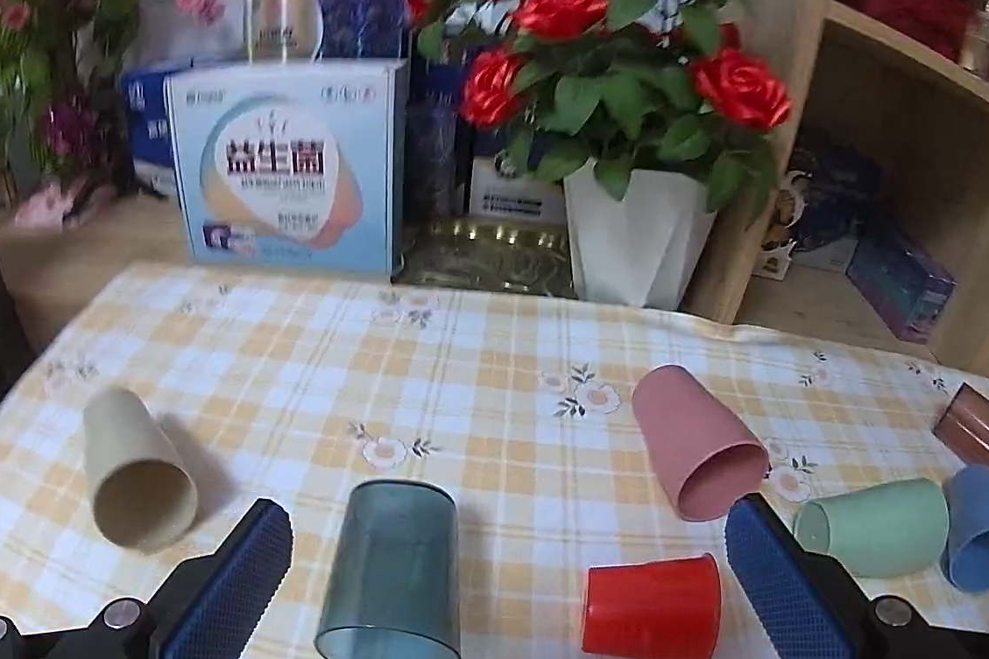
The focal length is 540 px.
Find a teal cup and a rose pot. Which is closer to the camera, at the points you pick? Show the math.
Teal cup: at (891, 528), depth ≈ 27.1 cm
Rose pot: at (638, 251), depth ≈ 49.0 cm
Compare the depths: 27.1 < 49.0
Closer to the camera: teal cup
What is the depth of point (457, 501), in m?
0.335
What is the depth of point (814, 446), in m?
0.409
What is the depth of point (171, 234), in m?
0.641
